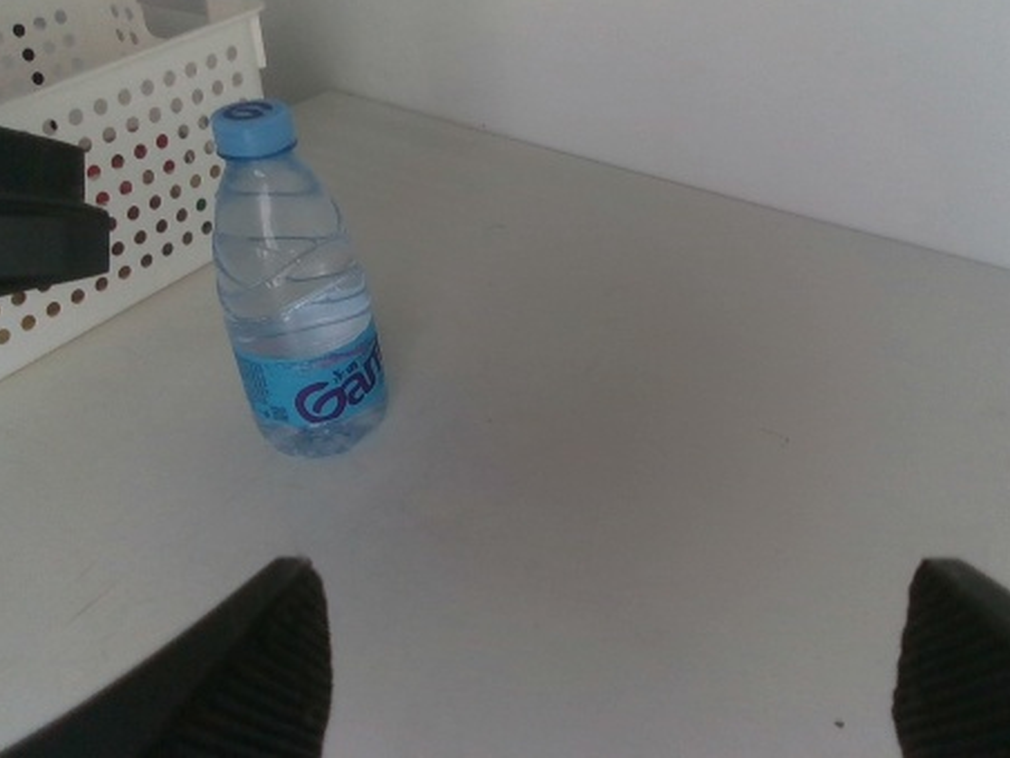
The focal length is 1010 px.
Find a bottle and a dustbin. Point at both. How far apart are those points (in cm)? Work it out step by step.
Bottle: at (296, 289), depth ≈ 43.3 cm
Dustbin: at (94, 108), depth ≈ 53.3 cm
Difference in the image plane ≈ 16.5 cm
Depth difference = 53.3 - 43.3 = 10.0 cm
Distance = sqrt(difference in the image plane^2 + depth difference^2) = sqrt(16.5^2 + 10.0^2) = 19.3 cm
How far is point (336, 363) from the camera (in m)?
0.46
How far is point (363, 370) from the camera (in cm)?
47.2
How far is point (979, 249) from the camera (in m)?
0.59
